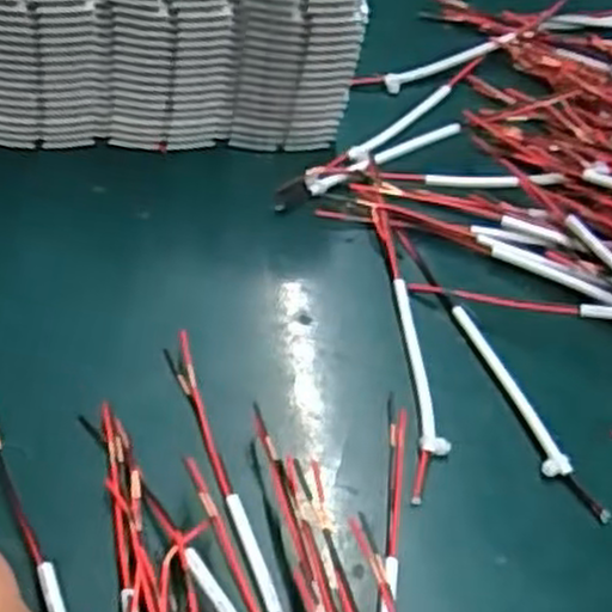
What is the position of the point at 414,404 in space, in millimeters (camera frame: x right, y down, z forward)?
(37, 33, 315)

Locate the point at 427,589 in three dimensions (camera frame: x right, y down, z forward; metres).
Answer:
(0.036, 0.083, 0.272)

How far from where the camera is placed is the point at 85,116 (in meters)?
0.38

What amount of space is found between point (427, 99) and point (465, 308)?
5.15 inches

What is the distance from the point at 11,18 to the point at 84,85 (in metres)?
0.04

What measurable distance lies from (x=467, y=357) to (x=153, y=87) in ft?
0.55

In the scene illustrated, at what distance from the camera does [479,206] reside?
37.4 centimetres

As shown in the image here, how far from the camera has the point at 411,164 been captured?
0.39m

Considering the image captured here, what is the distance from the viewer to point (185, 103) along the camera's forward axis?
38.1cm

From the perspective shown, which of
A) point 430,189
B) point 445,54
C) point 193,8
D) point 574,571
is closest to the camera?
point 574,571

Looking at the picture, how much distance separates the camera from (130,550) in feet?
0.87

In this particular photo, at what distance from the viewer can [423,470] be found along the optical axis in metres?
0.30

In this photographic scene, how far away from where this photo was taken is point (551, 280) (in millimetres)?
355

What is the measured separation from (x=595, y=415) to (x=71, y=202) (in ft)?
0.71

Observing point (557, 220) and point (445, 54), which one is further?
point (445, 54)

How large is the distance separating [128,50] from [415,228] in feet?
0.43

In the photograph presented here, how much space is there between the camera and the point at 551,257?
35.9 centimetres

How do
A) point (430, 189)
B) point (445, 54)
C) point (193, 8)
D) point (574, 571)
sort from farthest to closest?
point (445, 54)
point (430, 189)
point (193, 8)
point (574, 571)

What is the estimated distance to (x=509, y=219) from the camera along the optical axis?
368mm

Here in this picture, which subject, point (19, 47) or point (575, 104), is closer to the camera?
point (19, 47)

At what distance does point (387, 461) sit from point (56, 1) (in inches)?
7.94

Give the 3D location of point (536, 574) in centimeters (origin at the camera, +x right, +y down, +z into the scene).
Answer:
(6.9, 8.1, 27.9)
